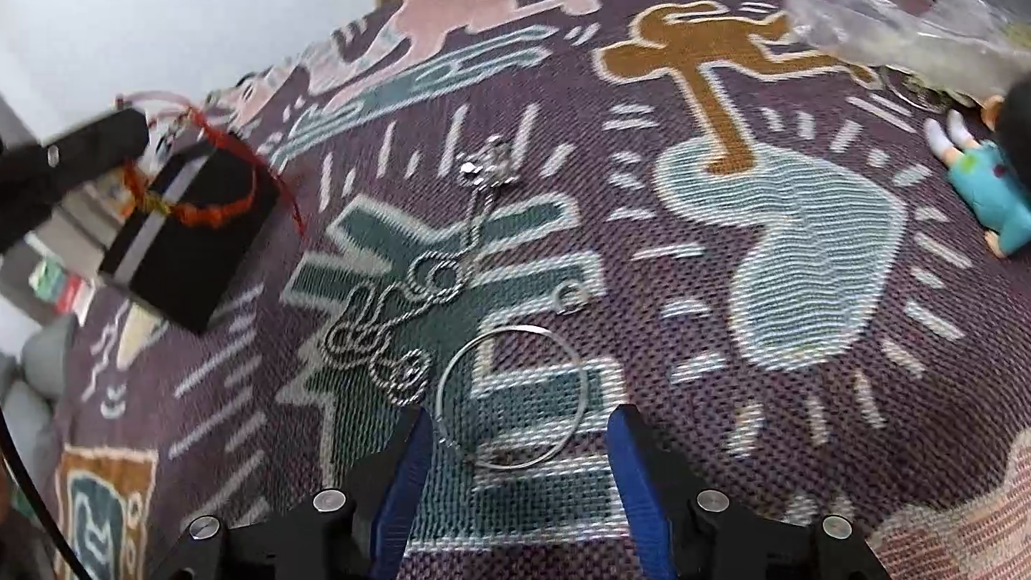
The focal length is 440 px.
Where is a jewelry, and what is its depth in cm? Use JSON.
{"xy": [500, 330], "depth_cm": 15.5}
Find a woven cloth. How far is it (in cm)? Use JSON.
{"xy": [802, 305], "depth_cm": 12.6}
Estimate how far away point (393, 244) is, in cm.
19.5
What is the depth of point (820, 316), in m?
0.122
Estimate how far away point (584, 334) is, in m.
0.146
